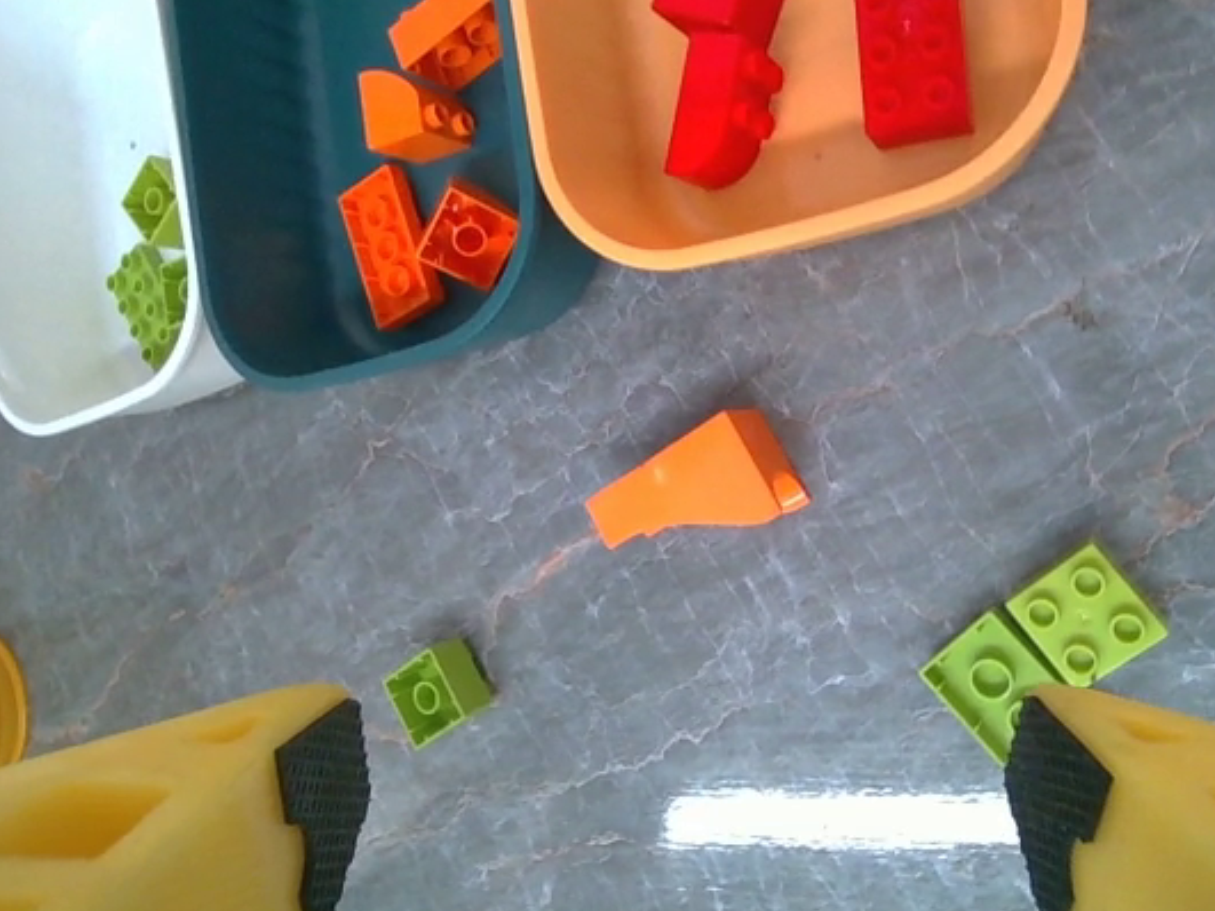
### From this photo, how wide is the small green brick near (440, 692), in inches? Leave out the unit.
1.6

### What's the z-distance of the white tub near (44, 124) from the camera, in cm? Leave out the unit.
46.9

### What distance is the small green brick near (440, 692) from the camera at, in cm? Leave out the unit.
36.1

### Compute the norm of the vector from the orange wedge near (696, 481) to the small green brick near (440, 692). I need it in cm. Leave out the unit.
15.2

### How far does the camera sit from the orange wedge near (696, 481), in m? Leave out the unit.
0.298

